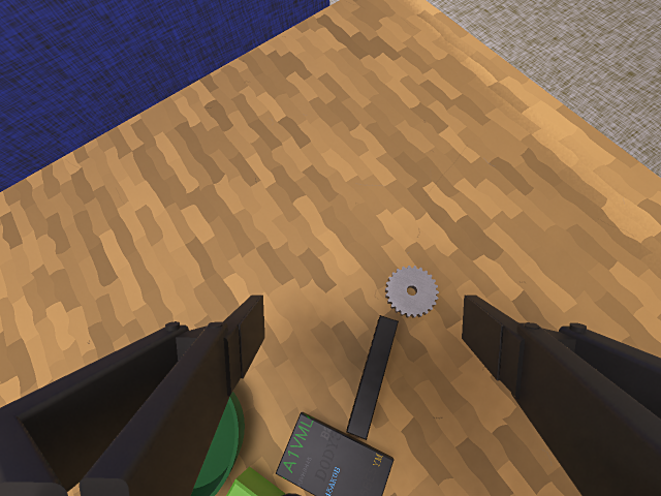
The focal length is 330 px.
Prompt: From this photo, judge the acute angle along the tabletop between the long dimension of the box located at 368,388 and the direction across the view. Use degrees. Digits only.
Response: 71

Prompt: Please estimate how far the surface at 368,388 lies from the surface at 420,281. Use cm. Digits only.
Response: 9

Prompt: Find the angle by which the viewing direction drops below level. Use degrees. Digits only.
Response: 69

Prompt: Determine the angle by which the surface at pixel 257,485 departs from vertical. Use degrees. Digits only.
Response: 0

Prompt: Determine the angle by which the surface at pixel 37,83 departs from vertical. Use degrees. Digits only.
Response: 0

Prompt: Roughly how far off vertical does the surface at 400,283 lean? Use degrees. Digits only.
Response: 90

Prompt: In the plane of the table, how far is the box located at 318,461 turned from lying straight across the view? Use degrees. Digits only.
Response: 23

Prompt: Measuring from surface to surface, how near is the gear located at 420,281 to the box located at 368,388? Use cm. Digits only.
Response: 1

